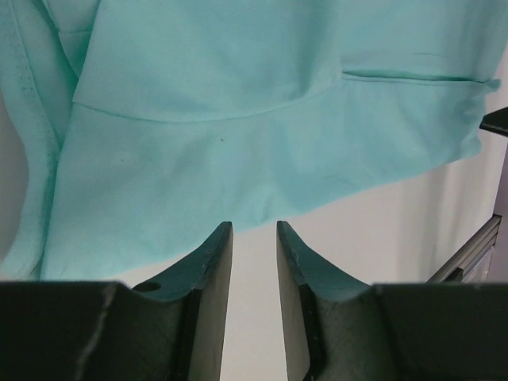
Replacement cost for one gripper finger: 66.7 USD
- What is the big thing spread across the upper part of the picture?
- It is a piece of light turquoise cloth.
- how far the green cloth at (238, 119) from gripper fingers
(Unit: centimeters) Answer in JSON.
- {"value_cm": 8.7}
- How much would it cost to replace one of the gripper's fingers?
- Replacing one gripper finger would cost 66.7 USD.
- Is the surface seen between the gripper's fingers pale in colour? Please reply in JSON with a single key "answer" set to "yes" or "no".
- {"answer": "yes"}
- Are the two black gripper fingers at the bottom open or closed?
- They are open, with a gap between them.
